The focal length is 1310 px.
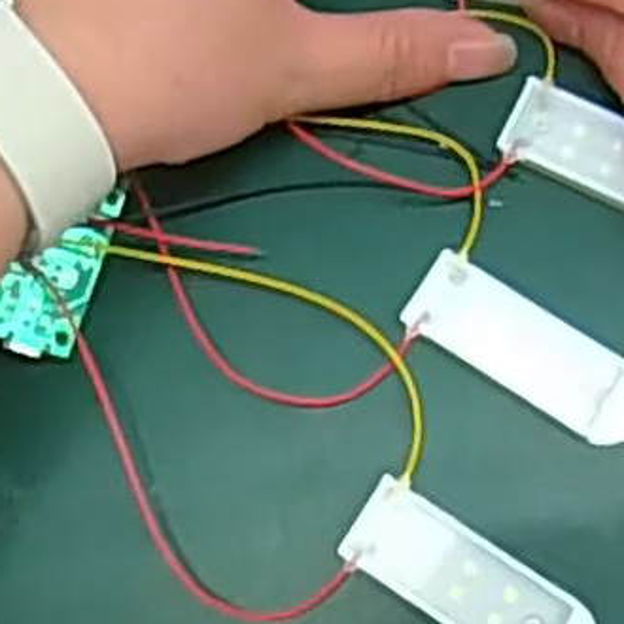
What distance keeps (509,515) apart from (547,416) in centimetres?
2.3

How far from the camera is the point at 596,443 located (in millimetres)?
296

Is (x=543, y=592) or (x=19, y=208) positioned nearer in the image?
(x=19, y=208)

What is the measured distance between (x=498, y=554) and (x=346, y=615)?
1.39 inches

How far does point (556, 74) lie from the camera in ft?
1.029

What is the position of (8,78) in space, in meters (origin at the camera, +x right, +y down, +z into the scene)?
(-0.056, -0.043, 0.243)

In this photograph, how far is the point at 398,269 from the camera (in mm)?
306

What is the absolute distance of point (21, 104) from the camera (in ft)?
0.803

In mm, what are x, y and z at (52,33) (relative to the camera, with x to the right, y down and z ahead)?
(-49, -53, 248)

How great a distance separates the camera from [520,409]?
0.976ft

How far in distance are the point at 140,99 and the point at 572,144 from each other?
10.7cm

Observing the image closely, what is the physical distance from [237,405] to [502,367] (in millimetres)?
61

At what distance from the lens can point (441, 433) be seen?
29.8 cm

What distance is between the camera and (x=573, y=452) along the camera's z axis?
0.971 feet

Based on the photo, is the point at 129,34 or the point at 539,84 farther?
the point at 539,84

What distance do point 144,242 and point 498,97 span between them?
92 millimetres

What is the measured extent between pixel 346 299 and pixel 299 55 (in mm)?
58

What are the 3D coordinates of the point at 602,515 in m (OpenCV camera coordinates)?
(0.065, 0.045, 0.293)

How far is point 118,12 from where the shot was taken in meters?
0.254

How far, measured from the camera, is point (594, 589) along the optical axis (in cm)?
29.0
